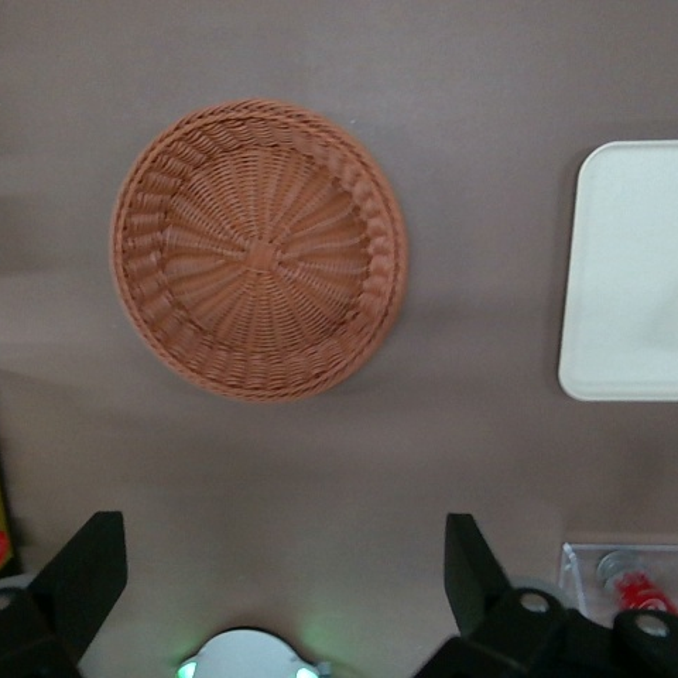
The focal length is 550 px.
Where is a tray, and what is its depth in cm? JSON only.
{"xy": [643, 283], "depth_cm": 56.2}
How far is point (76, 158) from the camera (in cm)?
57.3
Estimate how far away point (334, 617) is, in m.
0.708
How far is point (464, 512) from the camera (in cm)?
65.3
